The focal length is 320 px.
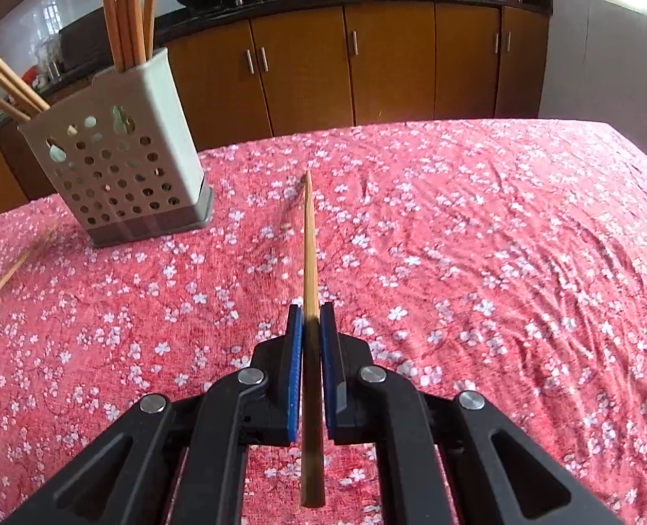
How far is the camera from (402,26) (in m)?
1.032

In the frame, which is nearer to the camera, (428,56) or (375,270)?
(375,270)

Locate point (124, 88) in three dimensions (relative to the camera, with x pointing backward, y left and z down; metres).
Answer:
(-0.150, 0.127, -0.108)

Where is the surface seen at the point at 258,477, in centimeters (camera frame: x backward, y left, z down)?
(-12.6, 3.0, 10.5)

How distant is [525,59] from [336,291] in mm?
1780

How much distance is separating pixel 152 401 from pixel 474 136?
1.254 ft

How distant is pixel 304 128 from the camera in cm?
134.6

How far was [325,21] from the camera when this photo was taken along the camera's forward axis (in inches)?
38.93

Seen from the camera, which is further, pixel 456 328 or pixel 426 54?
pixel 426 54

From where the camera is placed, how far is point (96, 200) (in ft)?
0.700

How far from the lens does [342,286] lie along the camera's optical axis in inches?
7.87

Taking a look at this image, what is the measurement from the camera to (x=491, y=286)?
0.184 metres

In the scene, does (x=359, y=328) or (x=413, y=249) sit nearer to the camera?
(x=359, y=328)

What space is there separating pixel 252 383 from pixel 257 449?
9.2cm

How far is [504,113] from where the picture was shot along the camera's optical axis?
140.8 centimetres

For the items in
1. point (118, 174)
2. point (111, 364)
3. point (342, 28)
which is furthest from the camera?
point (342, 28)

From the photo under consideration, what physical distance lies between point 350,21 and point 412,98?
1.556 ft

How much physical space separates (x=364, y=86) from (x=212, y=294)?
1319mm

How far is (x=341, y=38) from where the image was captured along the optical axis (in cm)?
105.0

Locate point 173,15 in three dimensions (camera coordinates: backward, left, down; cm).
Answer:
(-117.1, 80.2, -130.6)

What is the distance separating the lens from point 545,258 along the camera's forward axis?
19.1 cm

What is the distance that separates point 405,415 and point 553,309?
0.166 m

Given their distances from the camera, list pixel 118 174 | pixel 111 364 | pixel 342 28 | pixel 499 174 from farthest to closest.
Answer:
pixel 342 28 → pixel 499 174 → pixel 118 174 → pixel 111 364
